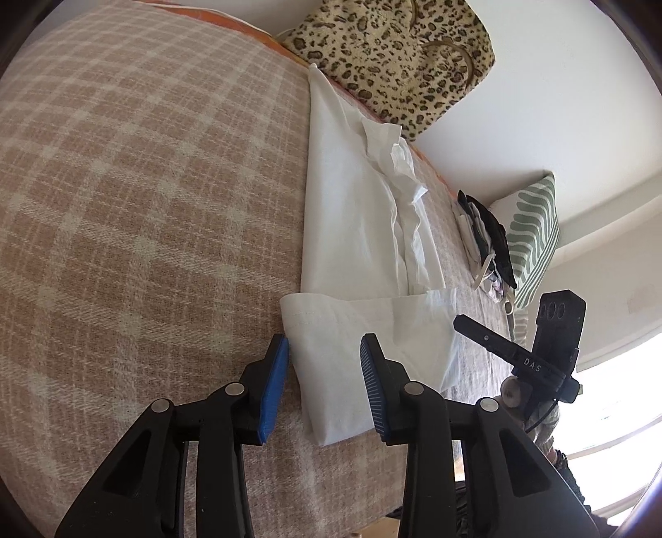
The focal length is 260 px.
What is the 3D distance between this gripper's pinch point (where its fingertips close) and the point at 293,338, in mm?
18

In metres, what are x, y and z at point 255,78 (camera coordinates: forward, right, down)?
(0.211, -0.078, -0.216)

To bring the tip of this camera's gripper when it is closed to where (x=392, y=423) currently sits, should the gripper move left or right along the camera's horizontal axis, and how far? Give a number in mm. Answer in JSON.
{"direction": "right", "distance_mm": 21}

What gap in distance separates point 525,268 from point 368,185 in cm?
91.4

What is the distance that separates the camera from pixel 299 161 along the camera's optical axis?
0.205 metres

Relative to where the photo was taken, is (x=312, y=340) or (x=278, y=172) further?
(x=278, y=172)

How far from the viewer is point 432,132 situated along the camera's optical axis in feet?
1.865

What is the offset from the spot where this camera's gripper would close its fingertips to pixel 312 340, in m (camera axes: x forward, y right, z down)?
(0.008, -0.007, 0.002)

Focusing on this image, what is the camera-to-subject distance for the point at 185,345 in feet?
0.337

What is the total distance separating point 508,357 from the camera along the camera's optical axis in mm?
178

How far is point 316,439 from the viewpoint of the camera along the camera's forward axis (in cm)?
12.4

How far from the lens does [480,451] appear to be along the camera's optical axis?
0.050 m

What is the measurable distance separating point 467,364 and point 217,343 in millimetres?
335

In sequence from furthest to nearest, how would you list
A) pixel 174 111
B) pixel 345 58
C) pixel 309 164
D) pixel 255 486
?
pixel 345 58 > pixel 309 164 > pixel 174 111 > pixel 255 486

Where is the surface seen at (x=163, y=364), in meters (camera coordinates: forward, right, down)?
(0.093, -0.073, 0.040)

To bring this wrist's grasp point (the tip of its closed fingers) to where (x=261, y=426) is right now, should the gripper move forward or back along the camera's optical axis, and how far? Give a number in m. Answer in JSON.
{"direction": "back", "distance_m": 0.065}

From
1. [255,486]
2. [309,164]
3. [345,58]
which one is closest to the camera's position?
[255,486]

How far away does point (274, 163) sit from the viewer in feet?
0.603

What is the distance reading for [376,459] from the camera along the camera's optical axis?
5.70 inches

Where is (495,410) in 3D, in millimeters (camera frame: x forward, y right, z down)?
(60, 55, 44)

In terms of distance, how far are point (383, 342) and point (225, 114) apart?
222mm

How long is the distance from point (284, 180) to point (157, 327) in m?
0.139

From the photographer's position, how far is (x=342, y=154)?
9.67 inches

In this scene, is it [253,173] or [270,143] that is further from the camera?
[270,143]

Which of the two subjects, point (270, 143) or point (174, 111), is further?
point (270, 143)

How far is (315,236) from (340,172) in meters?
0.090

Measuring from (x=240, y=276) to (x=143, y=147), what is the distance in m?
0.106
